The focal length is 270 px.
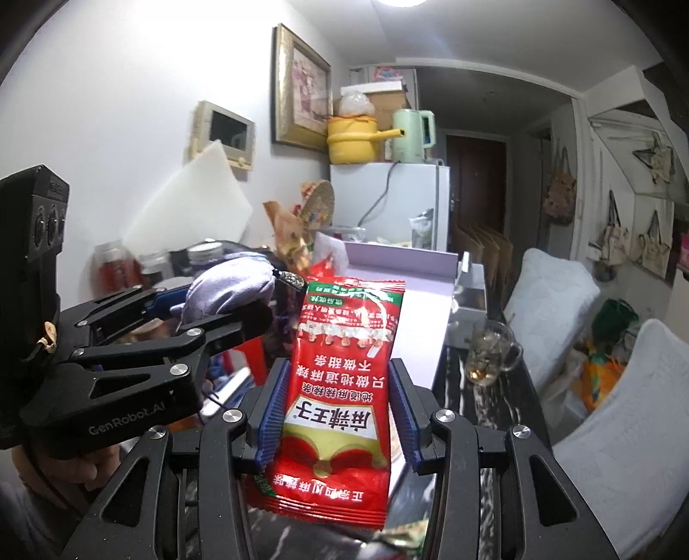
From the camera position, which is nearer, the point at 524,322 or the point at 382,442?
the point at 382,442

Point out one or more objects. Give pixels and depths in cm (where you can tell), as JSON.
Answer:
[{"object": "pouch", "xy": [228, 293], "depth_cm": 12.8}, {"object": "glass mug", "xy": [488, 353]}, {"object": "red snack packet", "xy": [344, 379], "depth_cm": 10.9}]

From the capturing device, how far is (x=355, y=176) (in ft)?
3.403

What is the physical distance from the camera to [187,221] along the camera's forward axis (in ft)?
1.607

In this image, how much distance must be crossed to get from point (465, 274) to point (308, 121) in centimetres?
84.1

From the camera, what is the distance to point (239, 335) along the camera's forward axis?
12.0cm

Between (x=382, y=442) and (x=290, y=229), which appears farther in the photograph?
(x=290, y=229)

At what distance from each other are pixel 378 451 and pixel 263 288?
95mm

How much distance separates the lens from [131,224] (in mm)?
372

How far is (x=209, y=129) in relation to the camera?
0.482 metres

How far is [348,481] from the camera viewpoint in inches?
3.34

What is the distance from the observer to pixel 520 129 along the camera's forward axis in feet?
7.261

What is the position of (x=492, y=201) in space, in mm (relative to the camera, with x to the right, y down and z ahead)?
(2168, -1312, 3141)

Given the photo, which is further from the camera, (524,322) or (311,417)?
(524,322)

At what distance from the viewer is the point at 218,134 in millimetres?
514

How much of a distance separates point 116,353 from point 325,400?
0.304 feet

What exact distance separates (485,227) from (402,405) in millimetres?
1823

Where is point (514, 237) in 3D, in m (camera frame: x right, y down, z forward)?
(2.356, -0.759, 2.940)
